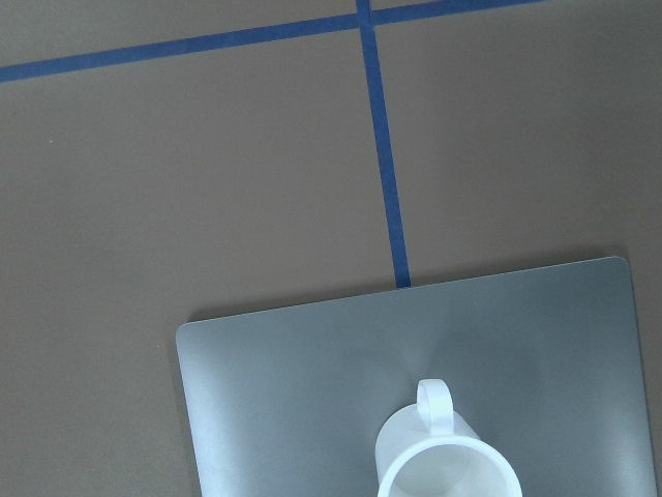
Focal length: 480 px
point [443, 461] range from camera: 11.9 inches
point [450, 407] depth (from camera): 10.8 inches
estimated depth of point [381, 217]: 12.9 inches
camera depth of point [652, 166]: 12.9 inches
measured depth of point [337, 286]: 13.0 inches
